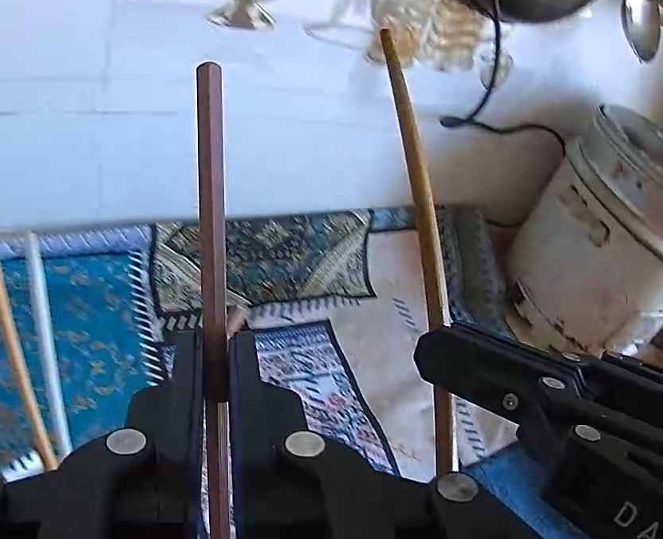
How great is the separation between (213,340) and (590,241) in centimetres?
51.3

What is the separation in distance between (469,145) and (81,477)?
0.55 metres

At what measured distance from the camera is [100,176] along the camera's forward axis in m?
0.39

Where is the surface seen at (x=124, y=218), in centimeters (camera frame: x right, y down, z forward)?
(-19.2, -4.7, 42.7)

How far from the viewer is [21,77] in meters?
0.29

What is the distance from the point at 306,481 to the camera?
0.08m

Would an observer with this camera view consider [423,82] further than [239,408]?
Yes

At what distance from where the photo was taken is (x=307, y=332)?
49.1 cm

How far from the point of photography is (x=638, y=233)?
0.46 metres

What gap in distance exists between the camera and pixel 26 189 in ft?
1.18

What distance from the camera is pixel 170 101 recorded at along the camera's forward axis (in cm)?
36.2

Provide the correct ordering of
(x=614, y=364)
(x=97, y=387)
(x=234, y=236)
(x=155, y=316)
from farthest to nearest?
(x=234, y=236)
(x=155, y=316)
(x=97, y=387)
(x=614, y=364)

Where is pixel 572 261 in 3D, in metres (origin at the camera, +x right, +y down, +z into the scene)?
(0.290, -0.004, 0.536)

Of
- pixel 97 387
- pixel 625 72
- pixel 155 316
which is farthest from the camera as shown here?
pixel 625 72

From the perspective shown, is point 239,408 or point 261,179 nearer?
point 239,408

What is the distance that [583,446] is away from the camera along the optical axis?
9.3 cm

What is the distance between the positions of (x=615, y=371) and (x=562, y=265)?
1.468ft

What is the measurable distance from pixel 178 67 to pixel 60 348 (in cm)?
26.0

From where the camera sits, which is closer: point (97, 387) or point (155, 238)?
point (97, 387)

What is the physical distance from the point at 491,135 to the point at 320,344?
0.31m

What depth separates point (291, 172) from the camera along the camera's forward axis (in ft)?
1.54

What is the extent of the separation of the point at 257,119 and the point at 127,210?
147mm

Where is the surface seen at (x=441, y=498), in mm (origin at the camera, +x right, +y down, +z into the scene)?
(20, 37, 73)
